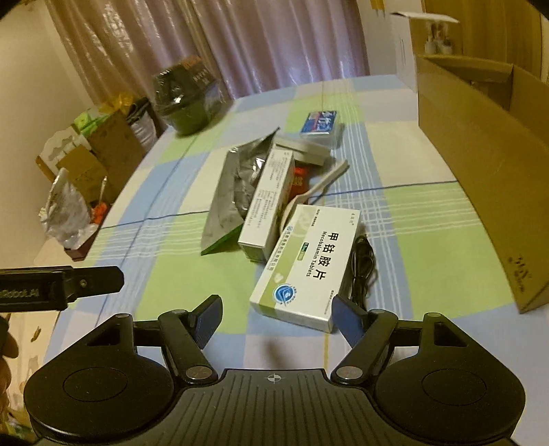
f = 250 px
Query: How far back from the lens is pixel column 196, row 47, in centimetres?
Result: about 110.0cm
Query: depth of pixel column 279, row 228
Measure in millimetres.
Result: about 256mm
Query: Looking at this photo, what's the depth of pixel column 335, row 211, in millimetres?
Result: about 250mm
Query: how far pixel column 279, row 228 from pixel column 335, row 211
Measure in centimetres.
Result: about 5.8cm
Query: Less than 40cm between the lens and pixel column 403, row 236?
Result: yes
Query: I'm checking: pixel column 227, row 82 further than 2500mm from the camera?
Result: no
